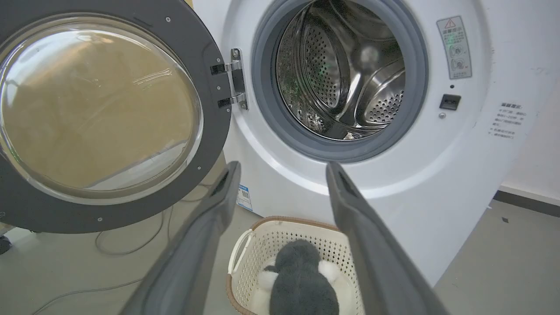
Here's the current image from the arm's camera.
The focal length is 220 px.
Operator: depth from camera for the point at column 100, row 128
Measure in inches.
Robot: 13.2
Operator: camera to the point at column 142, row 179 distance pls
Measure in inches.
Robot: 15.5
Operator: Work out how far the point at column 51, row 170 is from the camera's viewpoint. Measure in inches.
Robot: 12.5
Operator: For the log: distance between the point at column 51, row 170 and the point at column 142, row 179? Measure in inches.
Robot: 5.1
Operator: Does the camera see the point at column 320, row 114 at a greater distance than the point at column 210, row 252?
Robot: yes
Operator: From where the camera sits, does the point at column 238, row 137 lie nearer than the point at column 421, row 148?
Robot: no
